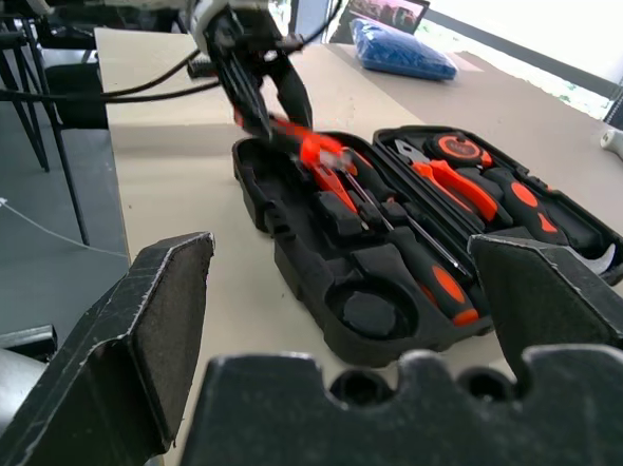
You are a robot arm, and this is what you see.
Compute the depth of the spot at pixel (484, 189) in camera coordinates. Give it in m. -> It's about 0.380 meters away.
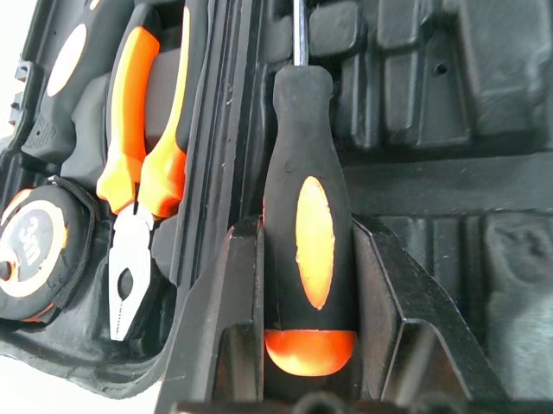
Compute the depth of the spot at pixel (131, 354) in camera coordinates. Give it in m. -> It's about 0.121 meters away.
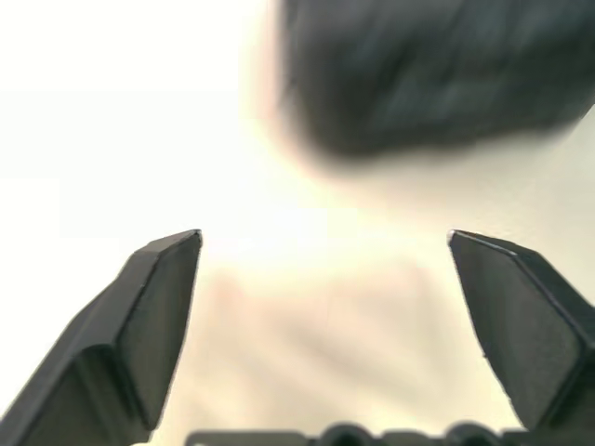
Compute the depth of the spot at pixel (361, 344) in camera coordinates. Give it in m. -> It's about 0.116 meters away.
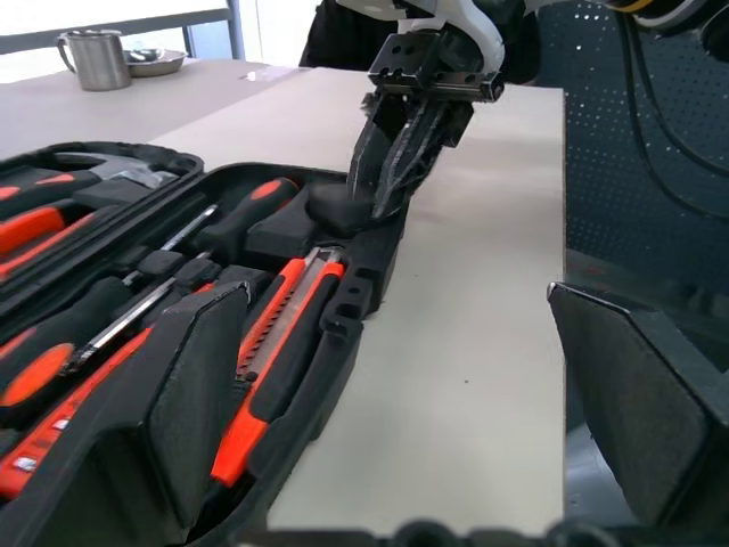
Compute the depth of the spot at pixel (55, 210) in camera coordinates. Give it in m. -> It's about 0.252 meters away.
